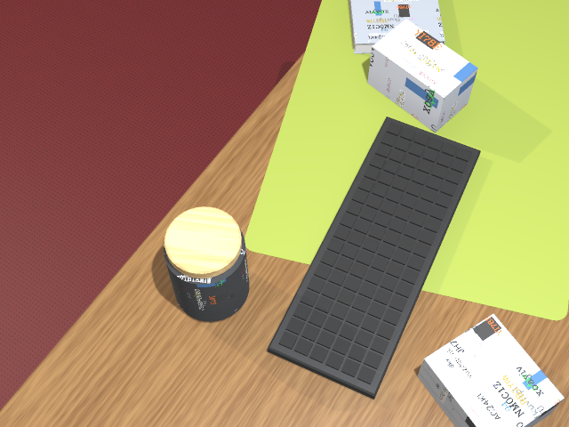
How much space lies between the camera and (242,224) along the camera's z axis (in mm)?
1033

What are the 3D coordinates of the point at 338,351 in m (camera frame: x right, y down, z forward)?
(0.060, 0.154, 0.929)

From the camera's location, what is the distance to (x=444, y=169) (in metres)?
1.051

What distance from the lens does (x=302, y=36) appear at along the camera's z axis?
234.1 cm

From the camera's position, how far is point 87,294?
1942mm

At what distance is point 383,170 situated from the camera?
3.456ft

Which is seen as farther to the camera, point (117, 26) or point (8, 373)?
point (117, 26)

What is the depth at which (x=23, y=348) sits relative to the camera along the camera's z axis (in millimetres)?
1876

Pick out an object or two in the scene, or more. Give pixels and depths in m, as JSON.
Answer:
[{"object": "keyboard", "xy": [375, 257], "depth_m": 0.988}, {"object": "jar", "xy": [207, 263], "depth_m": 0.866}]

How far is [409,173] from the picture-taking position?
1048 millimetres

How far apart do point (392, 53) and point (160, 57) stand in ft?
4.410

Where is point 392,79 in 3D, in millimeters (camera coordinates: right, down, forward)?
(141, -175, 1094)

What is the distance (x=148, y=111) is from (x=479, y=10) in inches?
46.86

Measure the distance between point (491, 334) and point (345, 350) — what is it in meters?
0.159

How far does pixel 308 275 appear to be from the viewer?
980mm

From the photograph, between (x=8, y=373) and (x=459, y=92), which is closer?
(x=459, y=92)

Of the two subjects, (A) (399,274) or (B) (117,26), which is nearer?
(A) (399,274)

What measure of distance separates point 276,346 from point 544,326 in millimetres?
310
